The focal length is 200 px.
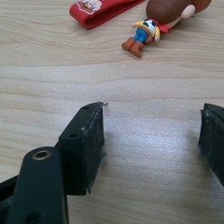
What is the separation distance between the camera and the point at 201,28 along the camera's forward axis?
14.8 cm

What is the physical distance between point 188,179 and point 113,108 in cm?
5.6

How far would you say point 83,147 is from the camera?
0.069 m

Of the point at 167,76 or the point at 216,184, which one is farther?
the point at 167,76

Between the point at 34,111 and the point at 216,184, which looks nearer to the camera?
the point at 216,184

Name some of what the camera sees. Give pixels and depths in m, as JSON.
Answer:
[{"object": "red strap", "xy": [99, 10], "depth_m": 0.147}]

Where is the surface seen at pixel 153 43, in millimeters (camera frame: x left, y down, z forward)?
(-30, -50, 144)

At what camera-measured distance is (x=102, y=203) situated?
96 mm

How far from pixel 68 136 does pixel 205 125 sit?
5.8cm

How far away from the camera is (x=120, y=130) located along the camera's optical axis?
4.45 inches

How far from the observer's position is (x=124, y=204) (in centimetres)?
9.4

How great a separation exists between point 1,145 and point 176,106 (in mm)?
99

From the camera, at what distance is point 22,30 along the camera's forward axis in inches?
6.35

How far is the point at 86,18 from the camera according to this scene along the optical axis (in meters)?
0.144

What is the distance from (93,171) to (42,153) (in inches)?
0.81

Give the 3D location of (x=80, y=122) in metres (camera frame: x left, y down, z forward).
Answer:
(0.011, 0.004, 0.078)

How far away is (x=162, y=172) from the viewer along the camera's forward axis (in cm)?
9.9

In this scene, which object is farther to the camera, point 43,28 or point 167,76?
point 43,28
